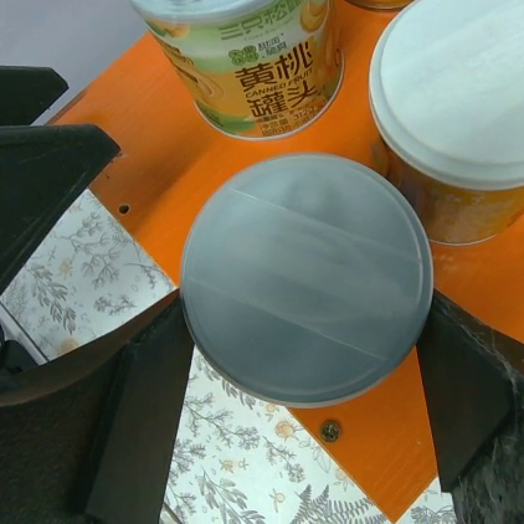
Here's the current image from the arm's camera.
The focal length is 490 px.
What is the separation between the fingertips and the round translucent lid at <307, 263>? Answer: 2.4 cm
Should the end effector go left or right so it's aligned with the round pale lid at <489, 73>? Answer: right
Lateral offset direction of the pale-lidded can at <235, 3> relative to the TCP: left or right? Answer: left
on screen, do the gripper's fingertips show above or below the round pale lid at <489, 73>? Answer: below
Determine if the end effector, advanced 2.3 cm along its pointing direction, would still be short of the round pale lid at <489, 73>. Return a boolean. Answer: true
